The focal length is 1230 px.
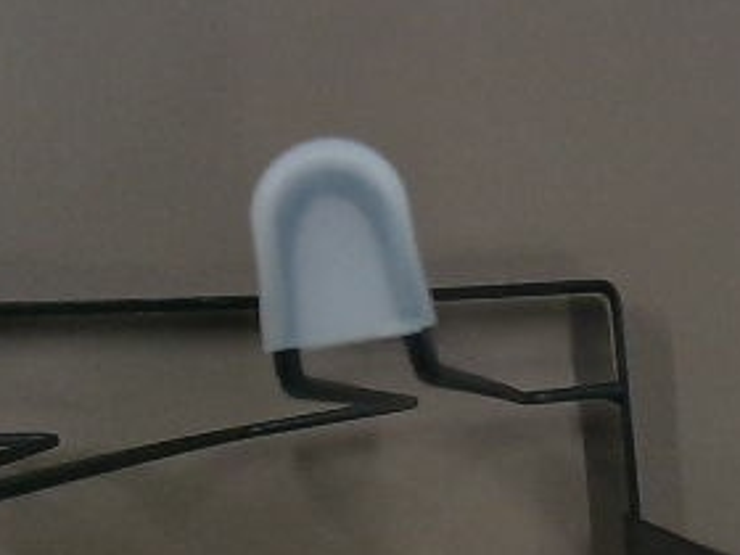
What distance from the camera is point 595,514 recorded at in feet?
0.971

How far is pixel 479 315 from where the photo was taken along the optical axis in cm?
30.8

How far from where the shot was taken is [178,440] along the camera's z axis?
309 millimetres

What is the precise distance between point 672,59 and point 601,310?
6.6cm

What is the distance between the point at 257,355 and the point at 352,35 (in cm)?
8.5

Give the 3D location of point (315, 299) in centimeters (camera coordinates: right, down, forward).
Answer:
(-0.6, 0.3, 14.8)

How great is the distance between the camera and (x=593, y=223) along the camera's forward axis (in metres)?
0.308

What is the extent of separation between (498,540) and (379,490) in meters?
0.032

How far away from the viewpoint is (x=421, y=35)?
1.052 feet

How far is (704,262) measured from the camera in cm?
30.3

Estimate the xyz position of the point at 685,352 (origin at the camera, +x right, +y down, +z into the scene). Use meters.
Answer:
(0.078, 0.019, 0.300)

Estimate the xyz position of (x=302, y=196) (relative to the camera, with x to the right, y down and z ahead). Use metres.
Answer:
(-0.008, -0.010, 0.151)

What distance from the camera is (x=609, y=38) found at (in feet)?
1.035

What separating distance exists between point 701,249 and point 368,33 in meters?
0.101

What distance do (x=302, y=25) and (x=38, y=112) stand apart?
72 mm

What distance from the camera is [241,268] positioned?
31.8cm

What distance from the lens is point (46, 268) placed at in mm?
324

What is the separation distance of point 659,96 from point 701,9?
2.5 centimetres
